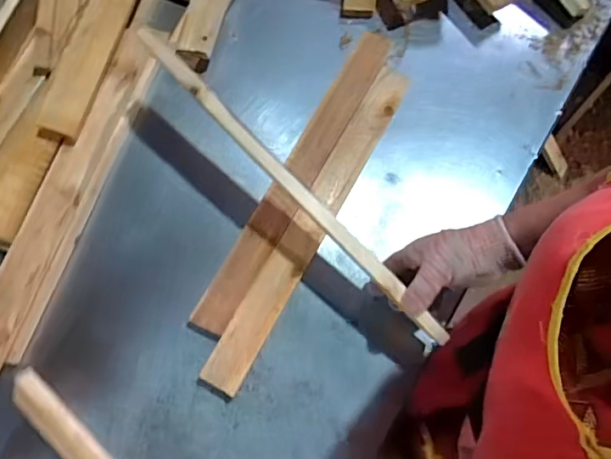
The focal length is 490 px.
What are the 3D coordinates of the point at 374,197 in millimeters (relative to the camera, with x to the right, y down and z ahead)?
(98, -45, 692)

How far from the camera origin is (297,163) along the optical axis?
686mm

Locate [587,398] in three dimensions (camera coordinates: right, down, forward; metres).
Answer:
(0.149, 0.089, 0.258)

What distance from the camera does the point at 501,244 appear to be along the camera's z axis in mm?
520

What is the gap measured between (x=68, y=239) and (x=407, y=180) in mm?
470

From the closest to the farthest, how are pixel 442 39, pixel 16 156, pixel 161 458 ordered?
pixel 161 458 < pixel 16 156 < pixel 442 39

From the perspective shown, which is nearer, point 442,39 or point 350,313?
point 350,313

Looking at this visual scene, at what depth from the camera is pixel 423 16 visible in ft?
2.620

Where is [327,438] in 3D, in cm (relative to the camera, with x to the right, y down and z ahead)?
(2.7, 24.7, 58.1)

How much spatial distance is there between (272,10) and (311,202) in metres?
0.404

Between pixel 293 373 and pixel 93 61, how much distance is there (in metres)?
0.517

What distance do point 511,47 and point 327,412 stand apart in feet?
2.062

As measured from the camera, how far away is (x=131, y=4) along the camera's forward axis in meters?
0.754

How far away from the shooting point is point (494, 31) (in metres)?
0.791

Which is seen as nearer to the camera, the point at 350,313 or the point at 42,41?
the point at 350,313

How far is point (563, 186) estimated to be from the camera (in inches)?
61.62

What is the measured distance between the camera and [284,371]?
0.607m

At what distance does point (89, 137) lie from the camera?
2.219ft

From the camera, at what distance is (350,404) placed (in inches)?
23.68

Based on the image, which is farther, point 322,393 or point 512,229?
point 322,393

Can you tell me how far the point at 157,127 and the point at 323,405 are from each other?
1.505ft

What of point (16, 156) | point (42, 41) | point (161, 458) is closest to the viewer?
point (161, 458)

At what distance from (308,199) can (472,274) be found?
0.657 ft
